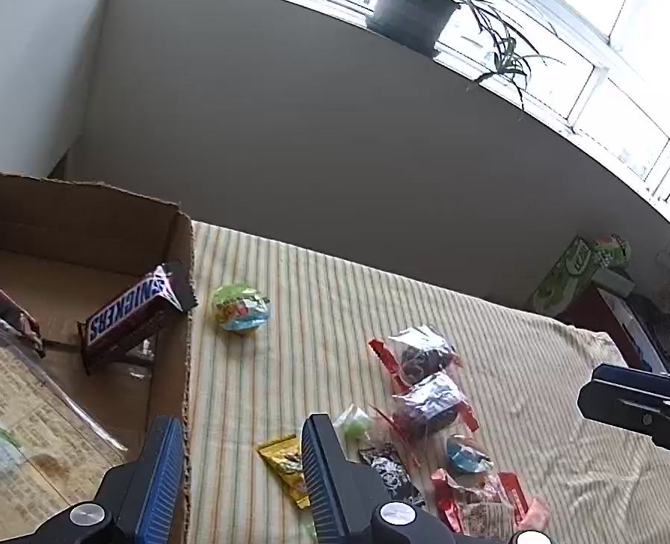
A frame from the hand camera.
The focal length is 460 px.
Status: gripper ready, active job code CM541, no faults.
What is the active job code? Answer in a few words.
Job code CM541

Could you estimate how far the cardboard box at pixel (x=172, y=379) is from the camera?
approximately 0.206 metres

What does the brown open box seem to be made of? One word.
Cardboard

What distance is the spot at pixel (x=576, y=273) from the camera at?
approximately 1.025 metres

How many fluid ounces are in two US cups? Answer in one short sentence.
Two US cups equal 16 US fluid ounces.

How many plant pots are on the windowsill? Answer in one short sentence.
There is one plant pot on the windowsill.

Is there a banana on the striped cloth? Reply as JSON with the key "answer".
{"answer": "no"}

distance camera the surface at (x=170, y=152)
approximately 0.759 metres

